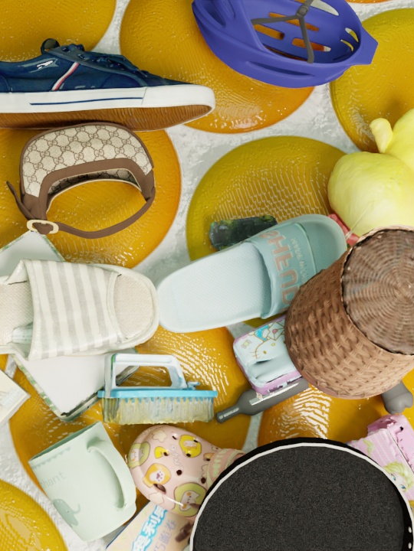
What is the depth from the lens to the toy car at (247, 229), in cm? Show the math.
Opposite edges: (210, 242), (274, 217)
Physical size across the view ≈ 8.5 cm
Size in pixels = √((274 − 210)² + (242 − 217)²) = 69 px
Focal length ≈ 700 px
Distance from the camera = focal length × physical size ÷ size in pixels = 700 × 8.5 ÷ 69 = 86.2 cm
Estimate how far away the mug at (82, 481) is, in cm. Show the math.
Opposite edges: (61, 439), (115, 529)
Physical size across the view ≈ 10.9 cm
Size in pixels = √((115 − 61)² + (529 − 439)²) = 105 px
Distance from the camera = focal length × physical size ÷ size in pixels = 700 × 10.9 ÷ 105 = 72.7 cm
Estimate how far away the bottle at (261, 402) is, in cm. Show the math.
Opposite edges: (215, 417), (305, 379)
Physical size across the view ≈ 11.4 cm
Size in pixels = √((305 − 215)² + (417 − 379)²) = 98 px
Distance from the camera = focal length × physical size ÷ size in pixels = 700 × 11.4 ÷ 98 = 81.4 cm
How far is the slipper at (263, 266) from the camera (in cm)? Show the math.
Opposite edges: (159, 321), (344, 237)
Physical size across the view ≈ 23.8 cm
Size in pixels = √((344 − 159)² + (321 − 237)²) = 203 px
Distance from the camera = focal length × physical size ÷ size in pixels = 700 × 23.8 ÷ 203 = 82.1 cm
